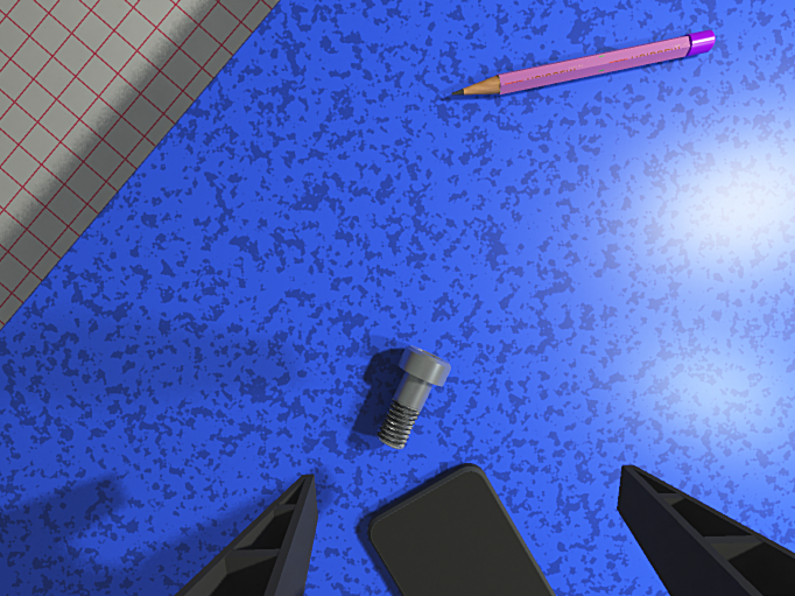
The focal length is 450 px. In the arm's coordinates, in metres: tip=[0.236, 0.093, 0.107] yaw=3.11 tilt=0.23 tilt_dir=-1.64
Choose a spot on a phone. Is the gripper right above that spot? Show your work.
Phone: pixel (463, 559)
Spot straight below the gripper: (435, 410)
Gap right in the picture ≈ 0.011 m
Gap up in the picture ≈ -0.076 m
Picture right, in the arm's axes = (cos(yaw), sin(yaw)) = (cos(3.11), sin(3.11)) = (-1.000, 0.032)
Picture up, in the arm's axes = (-sin(yaw), cos(yaw)) = (-0.032, -1.000)
Move = gap right × picture right + gap up × picture up = 0.011 × (-1.000, 0.032) + (-0.076) × (-0.032, -1.000) = (-0.009, 0.076) m
Goal = tip + move = (0.236, 0.093) + (-0.009, 0.076) = (0.227, 0.169) m
Length of the move = √((-0.009)² + 0.076²) = 0.077 m
Lined up (within 0.02 m)? 0.077 ≥ 0.02, so no
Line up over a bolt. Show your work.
Bolt: pixel (412, 394)
Spot straight below the gripper: (435, 410)
Gap right in the picture ≈ -0.012 m
Gap up in the picture ≈ 0.014 m
Picture right, in the arm's axes = (cos(yaw), sin(yaw)) = (cos(3.11), sin(3.11)) = (-1.000, 0.032)
Picture up, in the arm's axes = (-sin(yaw), cos(yaw)) = (-0.032, -1.000)
Move = gap right × picture right + gap up × picture up = -0.012 × (-1.000, 0.032) + 0.014 × (-0.032, -1.000) = (0.012, -0.014) m
Goal = tip + move = (0.236, 0.093) + (0.012, -0.014) = (0.248, 0.079) m
Length of the move = √(0.012² + (-0.014)²) = 0.018 m
Lined up before moving (within 0.02 m)? 0.018 < 0.02, so yes
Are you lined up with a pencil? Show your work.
Pencil: pixel (593, 64)
Spot straight below the gripper: (435, 410)
Gap right in the picture ≈ 0.083 m
Gap up in the picture ≈ 0.173 m
Picture right, in the arm's axes = (cos(yaw), sin(yaw)) = (cos(3.11), sin(3.11)) = (-1.000, 0.032)
Picture up, in the arm's axes = (-sin(yaw), cos(yaw)) = (-0.032, -1.000)
Move = gap right × picture right + gap up × picture up = 0.083 × (-1.000, 0.032) + 0.173 × (-0.032, -1.000) = (-0.089, -0.170) m
Goal = tip + move = (0.236, 0.093) + (-0.089, -0.170) = (0.147, -0.077) m
Length of the move = √((-0.089)² + (-0.170)²) = 0.192 m
Lined up (within 0.02 m)? 0.192 ≥ 0.02, so no
